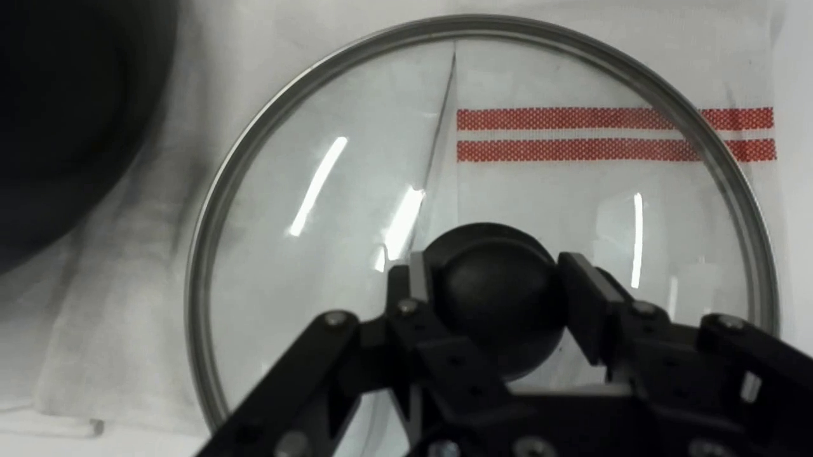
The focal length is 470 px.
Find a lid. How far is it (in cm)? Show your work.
Position in the image: (475, 118)
Edges: (193, 245), (758, 148)
Apparent size = sqrt((758 - 193)^2 + (245 - 148)^2) = 573 px
Real size: about 25.5 cm
Distance = focal length * real size / apparent size = 470 * 25.5 / 573 = 20.9 cm
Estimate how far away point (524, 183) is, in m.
0.211
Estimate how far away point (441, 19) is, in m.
0.212
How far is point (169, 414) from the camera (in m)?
0.205
